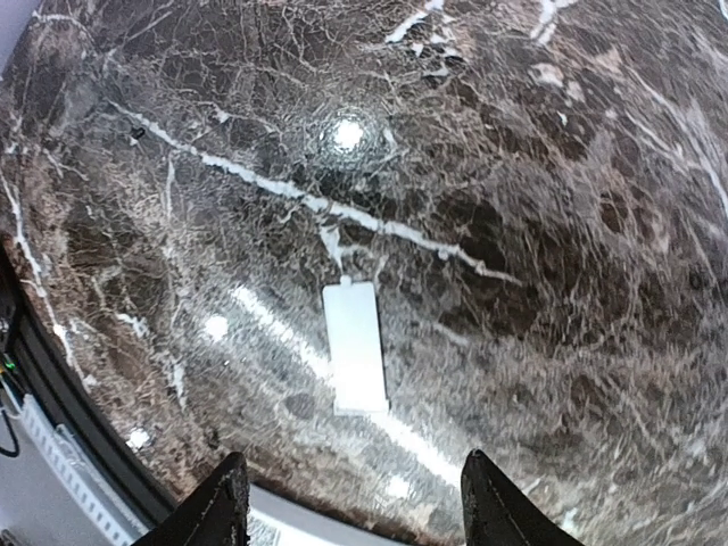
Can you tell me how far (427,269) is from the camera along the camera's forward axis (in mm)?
169

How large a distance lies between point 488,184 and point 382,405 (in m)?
0.111

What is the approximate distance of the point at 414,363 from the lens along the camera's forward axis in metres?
0.172

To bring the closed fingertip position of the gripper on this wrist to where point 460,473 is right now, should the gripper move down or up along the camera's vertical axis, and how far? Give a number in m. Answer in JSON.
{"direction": "down", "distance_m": 0.045}

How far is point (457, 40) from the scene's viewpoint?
0.525 ft

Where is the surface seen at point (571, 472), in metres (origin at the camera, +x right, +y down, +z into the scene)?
(0.106, 0.097, 0.152)

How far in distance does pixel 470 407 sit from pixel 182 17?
0.287 m

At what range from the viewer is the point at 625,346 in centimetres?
14.5

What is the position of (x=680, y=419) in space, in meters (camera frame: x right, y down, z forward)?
(0.162, 0.072, 0.136)

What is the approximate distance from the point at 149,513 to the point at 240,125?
27.5cm

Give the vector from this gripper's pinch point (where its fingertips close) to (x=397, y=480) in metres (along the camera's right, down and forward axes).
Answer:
(0.022, 0.051, 0.082)

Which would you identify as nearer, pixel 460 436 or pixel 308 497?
pixel 460 436

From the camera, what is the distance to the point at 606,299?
0.484 ft

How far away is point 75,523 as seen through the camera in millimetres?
254

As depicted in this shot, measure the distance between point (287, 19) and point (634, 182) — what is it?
19.6cm

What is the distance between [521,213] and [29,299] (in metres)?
0.367

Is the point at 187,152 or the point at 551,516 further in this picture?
the point at 187,152

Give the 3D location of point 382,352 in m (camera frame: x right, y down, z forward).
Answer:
(0.013, 0.036, 0.175)

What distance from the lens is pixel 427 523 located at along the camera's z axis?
172 millimetres

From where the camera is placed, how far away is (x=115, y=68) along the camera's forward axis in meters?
0.219

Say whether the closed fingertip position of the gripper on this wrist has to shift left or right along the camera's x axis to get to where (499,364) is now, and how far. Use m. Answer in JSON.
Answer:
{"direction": "right", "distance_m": 0.065}

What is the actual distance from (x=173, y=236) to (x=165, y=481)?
0.164m

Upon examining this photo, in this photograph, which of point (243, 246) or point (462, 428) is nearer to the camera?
point (462, 428)

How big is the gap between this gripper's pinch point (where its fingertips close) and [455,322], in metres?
0.090

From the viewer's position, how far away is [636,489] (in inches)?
5.59
